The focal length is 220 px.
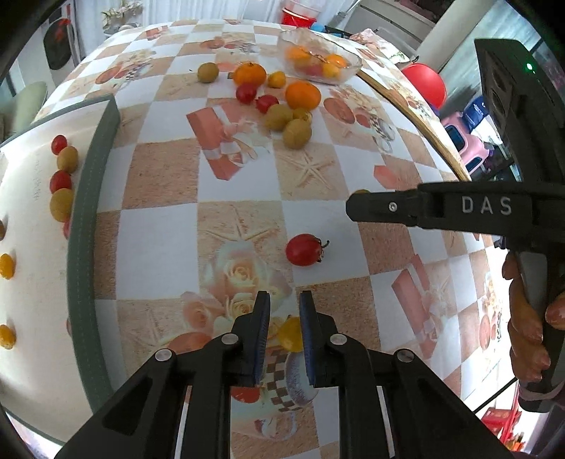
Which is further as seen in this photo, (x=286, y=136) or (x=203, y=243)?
(x=286, y=136)

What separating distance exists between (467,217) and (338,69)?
0.844ft

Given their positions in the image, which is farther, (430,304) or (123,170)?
(430,304)

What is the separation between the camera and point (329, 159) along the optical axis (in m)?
0.193

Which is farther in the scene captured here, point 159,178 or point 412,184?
point 412,184

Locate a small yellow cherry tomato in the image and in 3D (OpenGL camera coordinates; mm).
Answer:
[290,334], at (4, -59, -130)

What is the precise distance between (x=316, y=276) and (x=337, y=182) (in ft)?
0.287

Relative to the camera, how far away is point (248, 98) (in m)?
0.183

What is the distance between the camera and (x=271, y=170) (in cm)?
17.2

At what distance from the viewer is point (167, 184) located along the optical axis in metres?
0.145

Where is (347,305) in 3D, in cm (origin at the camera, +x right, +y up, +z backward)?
(4.7, -4.7, -15.2)

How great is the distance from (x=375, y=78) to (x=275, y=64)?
0.217 m

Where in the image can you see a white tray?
[90, 211]

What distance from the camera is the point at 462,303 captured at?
0.189 m

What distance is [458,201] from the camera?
0.188ft

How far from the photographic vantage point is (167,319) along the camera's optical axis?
117 millimetres

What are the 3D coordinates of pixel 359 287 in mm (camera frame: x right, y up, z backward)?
(58, -36, -159)

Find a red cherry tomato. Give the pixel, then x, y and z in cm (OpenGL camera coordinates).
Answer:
(303,250), at (1.2, -0.6, -13.9)

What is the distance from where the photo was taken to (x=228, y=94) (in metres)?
0.192

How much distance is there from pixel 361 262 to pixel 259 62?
0.295 meters
